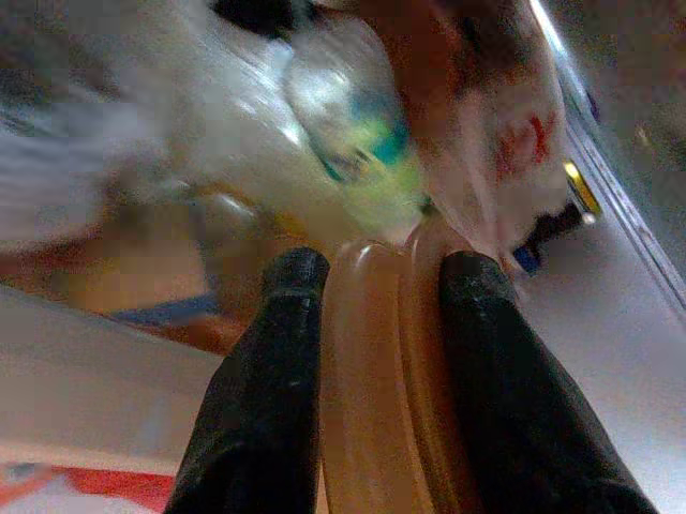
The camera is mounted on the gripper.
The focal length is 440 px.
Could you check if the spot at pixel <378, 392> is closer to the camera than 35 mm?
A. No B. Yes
A

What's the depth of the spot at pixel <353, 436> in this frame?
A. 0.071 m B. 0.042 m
A

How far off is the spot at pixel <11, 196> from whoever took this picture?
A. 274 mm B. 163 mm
B

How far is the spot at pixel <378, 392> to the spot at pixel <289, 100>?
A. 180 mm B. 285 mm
A

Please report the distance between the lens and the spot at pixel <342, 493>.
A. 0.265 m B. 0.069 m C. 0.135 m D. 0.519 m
B

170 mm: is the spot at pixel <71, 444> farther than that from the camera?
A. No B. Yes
A

